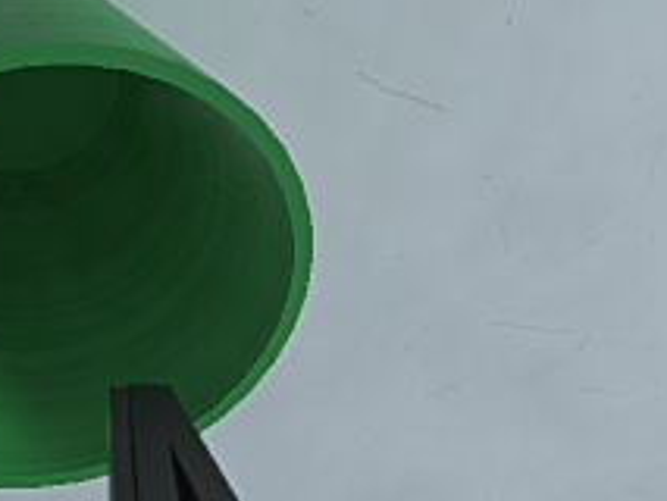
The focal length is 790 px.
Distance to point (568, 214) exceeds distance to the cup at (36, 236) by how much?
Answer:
From the camera, point (568, 214) is more distant than the cup at (36, 236) by 10.6 centimeters.
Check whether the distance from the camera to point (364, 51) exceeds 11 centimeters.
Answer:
Yes
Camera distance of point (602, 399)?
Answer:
The distance from the camera to point (602, 399) is 33.9 centimeters.
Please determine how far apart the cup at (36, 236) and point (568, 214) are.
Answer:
distance from the cup at (36, 236) to point (568, 214) is roughly 17.2 centimeters
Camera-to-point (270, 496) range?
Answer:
Relative to the camera, point (270, 496) sits at a depth of 30.3 centimeters.
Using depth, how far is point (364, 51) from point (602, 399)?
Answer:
Going straight from point (364, 51) to point (602, 399) covers 18.2 centimeters.
